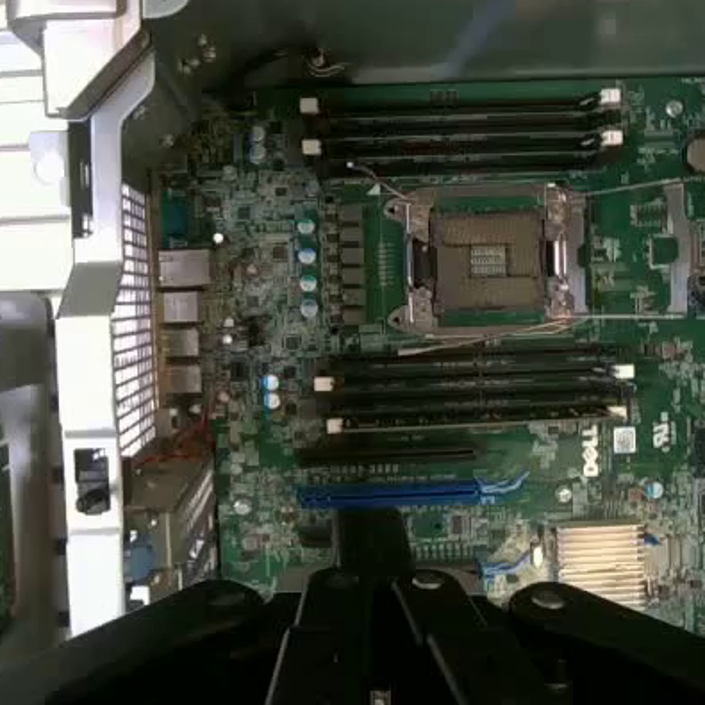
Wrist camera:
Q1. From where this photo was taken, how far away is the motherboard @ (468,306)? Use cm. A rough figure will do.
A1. 35 centimeters.

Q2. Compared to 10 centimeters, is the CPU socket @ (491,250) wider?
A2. No.

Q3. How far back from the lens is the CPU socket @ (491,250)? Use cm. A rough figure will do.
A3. 35 centimeters.

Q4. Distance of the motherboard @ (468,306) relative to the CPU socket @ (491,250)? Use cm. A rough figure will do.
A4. 3 centimeters.

